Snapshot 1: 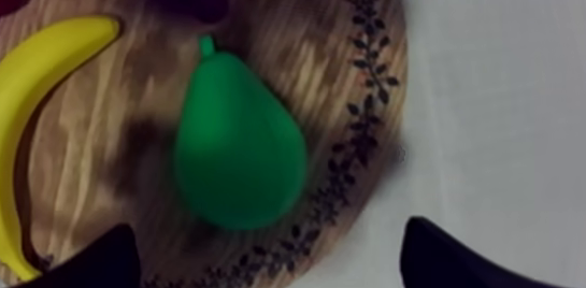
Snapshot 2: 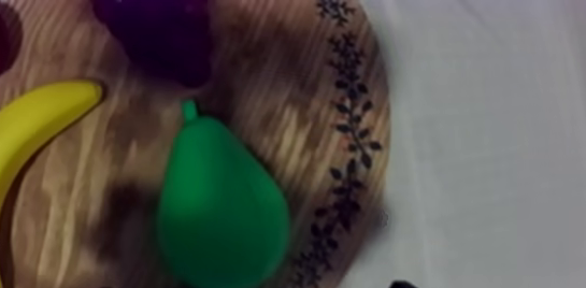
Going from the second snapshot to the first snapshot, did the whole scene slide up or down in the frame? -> up
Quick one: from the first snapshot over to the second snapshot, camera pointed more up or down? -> up
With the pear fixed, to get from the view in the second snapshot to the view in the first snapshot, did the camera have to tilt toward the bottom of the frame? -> yes
